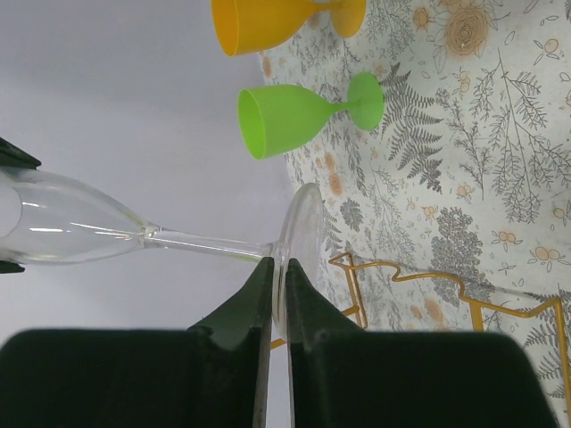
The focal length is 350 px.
(1) Distance of the spot at (331,289) from the lens, in cm? Format: JSON
Solution: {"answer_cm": 73.8}
(2) Where along the depth axis is the spot at (488,102), counting from the camera, in cm? Format: JSON
Solution: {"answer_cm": 31.4}
(3) How far apart are the spot at (389,293) and the spot at (507,240) in real space, point to point, in cm? Format: JSON
Solution: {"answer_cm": 23.8}
(4) How far is the spot at (547,392) from me, looking through this camera, in cm? Format: JSON
Solution: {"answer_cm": 34.9}
(5) Okay, the spot at (389,293) versus the spot at (77,216): which one's closer to the camera? Format: JSON
Solution: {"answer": "spot at (77,216)"}
(6) The spot at (488,102) to the spot at (77,216), how far, in cm? Format: JSON
Solution: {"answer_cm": 33.8}
